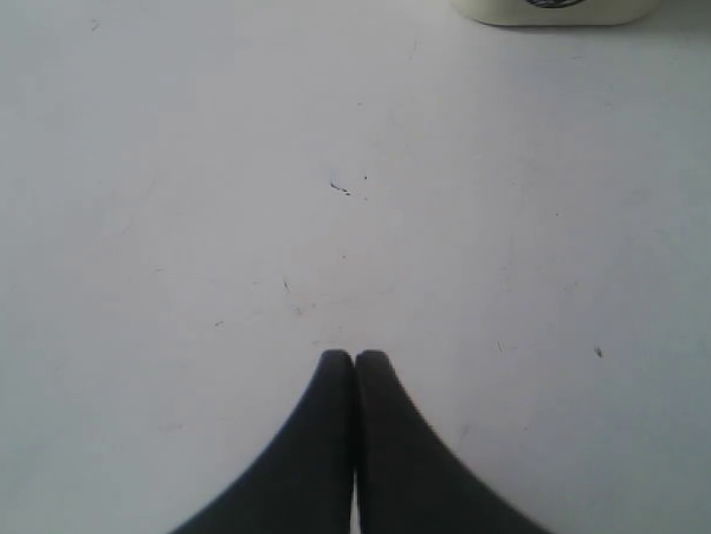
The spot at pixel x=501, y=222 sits three hundred nineteen millimetres from the camera.
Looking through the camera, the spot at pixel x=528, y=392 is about two hundred forty-eight millimetres away.
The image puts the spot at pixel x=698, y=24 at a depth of four hundred forty-two millimetres.
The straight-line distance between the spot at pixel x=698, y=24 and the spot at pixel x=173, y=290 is four hundred thirty millimetres.
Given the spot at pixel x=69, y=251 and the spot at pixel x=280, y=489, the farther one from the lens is the spot at pixel x=69, y=251.
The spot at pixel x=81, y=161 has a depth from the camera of three hundred fifty-five millimetres.
